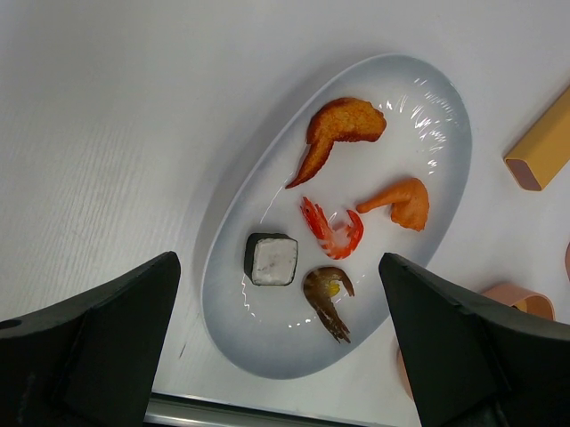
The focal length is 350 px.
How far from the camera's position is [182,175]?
283 millimetres

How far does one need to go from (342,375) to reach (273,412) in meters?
0.081

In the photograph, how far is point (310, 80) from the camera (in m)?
0.300

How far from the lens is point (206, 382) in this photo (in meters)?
0.324

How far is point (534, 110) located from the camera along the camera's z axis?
15.10 inches

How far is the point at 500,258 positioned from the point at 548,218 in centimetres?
8.3

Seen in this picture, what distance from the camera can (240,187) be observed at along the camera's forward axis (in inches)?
10.73

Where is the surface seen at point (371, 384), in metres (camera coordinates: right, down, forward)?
(0.095, 0.187, 0.383)

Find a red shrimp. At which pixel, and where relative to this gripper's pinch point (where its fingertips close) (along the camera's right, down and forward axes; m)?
(332, 246), offset (0.045, 0.009, 0.175)

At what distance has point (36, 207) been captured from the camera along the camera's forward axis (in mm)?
256

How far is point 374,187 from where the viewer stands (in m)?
0.333

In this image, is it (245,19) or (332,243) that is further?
(332,243)

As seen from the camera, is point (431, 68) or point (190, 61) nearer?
point (190, 61)

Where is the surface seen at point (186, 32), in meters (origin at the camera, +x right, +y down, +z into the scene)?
(-0.077, -0.142, 0.265)

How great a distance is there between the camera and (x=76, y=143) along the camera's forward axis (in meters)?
0.257

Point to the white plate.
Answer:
(240, 347)

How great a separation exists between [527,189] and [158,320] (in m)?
0.423

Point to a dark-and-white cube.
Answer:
[272, 259]

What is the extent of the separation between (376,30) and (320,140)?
118 millimetres

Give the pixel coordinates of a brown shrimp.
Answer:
(327, 294)

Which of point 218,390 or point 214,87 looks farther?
point 218,390
